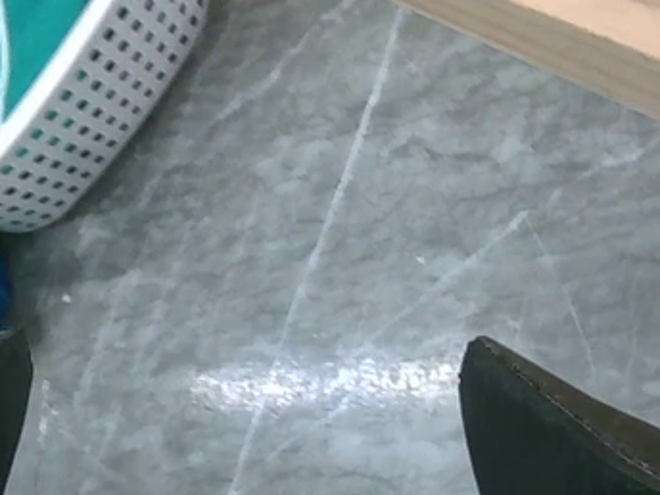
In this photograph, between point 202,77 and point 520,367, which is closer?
point 520,367

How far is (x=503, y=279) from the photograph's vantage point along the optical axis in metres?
0.305

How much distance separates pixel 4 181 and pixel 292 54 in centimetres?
15.5

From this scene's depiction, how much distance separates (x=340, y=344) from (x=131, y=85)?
0.551ft

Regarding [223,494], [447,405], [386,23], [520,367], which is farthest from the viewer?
[386,23]

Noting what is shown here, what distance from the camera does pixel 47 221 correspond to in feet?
1.337

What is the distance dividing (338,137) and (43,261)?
0.189 m

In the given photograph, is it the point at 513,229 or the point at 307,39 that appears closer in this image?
the point at 513,229

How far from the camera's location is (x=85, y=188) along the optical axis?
1.330 feet

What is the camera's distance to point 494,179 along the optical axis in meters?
0.318

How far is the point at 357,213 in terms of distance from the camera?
13.43 inches

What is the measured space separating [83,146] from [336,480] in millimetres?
207

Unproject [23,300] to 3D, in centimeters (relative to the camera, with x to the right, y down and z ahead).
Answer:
(-17.6, 3.0, 41.8)

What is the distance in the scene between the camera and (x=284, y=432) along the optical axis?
32.8cm

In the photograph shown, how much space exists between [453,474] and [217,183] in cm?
18.2

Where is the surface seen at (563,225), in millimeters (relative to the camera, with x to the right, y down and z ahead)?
(90, -8, 301)

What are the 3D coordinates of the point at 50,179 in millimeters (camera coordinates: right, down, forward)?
(-143, -35, 377)

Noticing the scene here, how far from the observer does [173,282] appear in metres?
0.376

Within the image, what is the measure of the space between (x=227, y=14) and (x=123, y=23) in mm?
81

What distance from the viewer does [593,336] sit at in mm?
285

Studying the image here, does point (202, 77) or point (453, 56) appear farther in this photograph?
point (202, 77)

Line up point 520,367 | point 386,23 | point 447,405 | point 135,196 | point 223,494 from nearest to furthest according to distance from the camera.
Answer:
point 520,367 → point 447,405 → point 223,494 → point 386,23 → point 135,196

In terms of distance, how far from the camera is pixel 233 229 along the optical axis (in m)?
0.368
